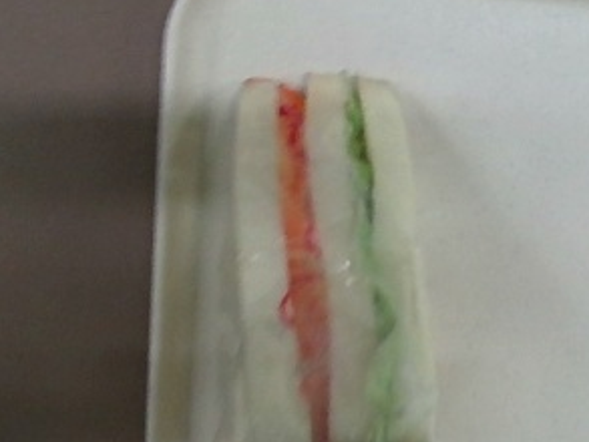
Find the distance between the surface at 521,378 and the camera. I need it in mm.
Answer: 248 mm.
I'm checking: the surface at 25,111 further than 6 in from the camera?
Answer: Yes.
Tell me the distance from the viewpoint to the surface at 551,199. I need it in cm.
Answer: 23.7 cm.
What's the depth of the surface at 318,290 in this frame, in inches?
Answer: 7.0 in.
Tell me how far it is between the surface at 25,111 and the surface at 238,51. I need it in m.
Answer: 0.072 m.
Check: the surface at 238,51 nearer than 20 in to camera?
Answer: Yes.
